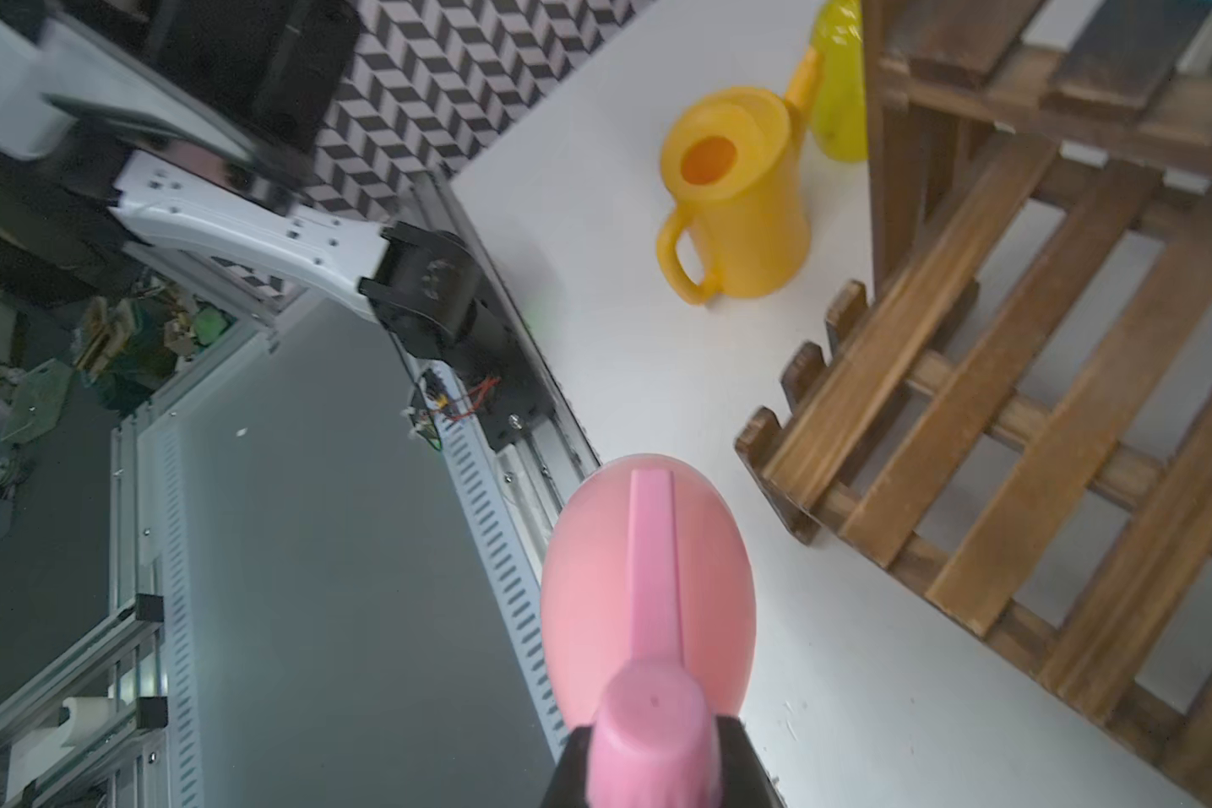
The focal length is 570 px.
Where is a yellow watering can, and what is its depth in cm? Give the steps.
Location: (730, 154)
Edges: (661, 171), (798, 179)
Span in pixels = sqrt((798 - 661)^2 + (179 - 171)^2) = 137 px
True span: about 9.5 cm
Depth = focal length * true span / span in pixels = 570 * 9.5 / 137 = 39.5 cm
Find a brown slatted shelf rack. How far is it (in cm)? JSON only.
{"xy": [977, 102], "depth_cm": 16.5}
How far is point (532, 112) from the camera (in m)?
0.66
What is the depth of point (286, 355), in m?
0.68
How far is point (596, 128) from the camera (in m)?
0.61
